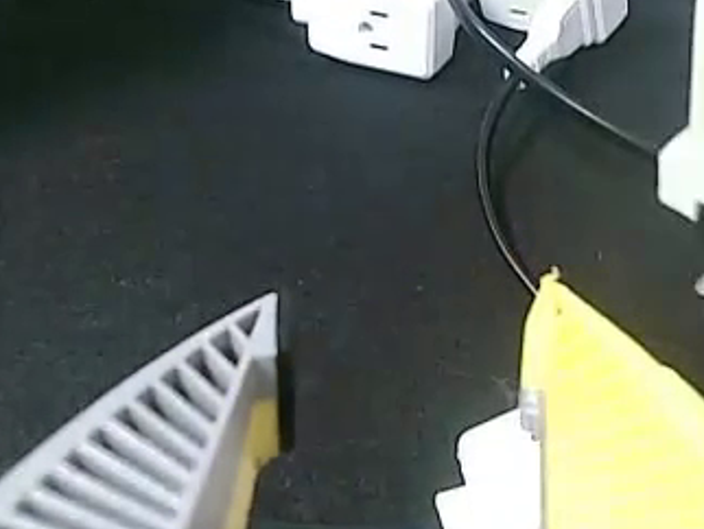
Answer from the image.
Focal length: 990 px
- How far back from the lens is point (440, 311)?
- 10.4 inches.
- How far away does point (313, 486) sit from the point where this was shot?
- 9.4 inches.
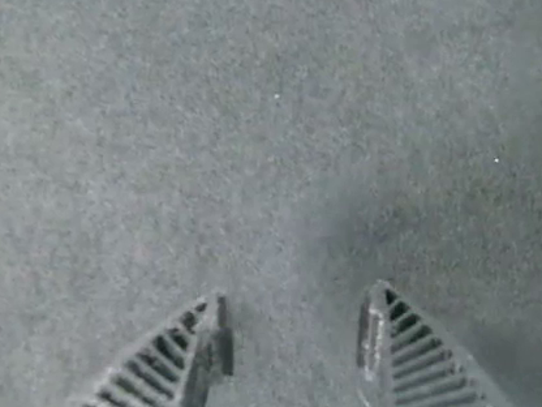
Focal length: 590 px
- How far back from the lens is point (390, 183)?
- 6.4 inches.
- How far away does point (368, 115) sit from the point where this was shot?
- 6.6 inches.
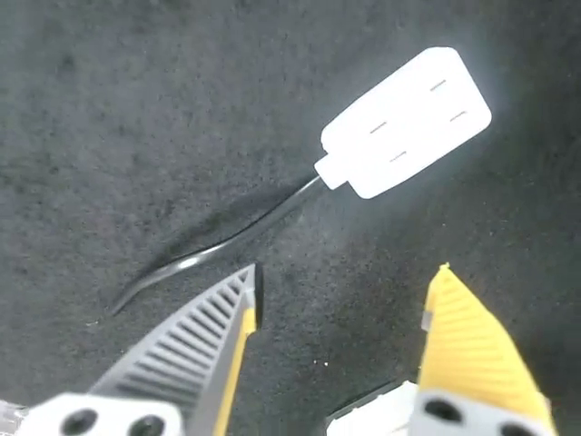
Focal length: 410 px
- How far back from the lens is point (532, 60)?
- 5.6 inches.
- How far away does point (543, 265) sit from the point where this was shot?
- 7.1 inches.
